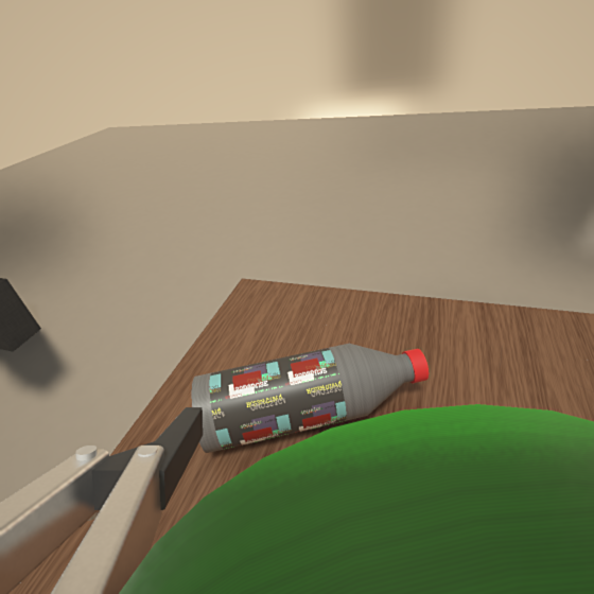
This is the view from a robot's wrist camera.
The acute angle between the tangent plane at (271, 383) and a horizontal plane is 18 degrees.
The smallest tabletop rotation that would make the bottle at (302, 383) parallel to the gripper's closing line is 11 degrees.
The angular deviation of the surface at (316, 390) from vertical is 47 degrees.
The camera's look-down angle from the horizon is 37 degrees.
